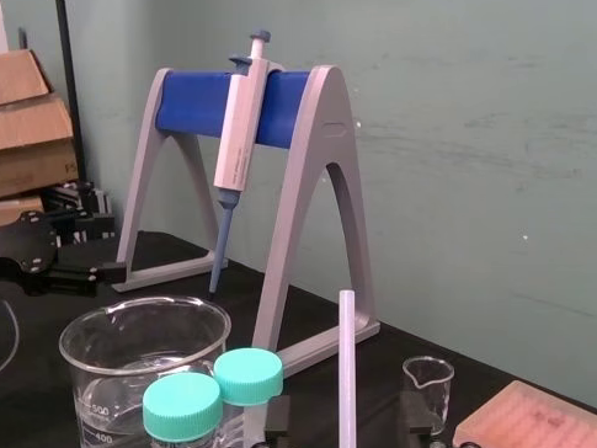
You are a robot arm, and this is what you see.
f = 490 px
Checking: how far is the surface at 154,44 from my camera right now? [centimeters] 129.2
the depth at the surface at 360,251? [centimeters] 47.2
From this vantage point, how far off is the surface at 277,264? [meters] 0.409
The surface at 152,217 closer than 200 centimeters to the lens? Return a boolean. True
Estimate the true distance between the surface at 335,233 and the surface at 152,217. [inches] 30.8
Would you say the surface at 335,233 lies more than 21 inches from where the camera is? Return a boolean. True
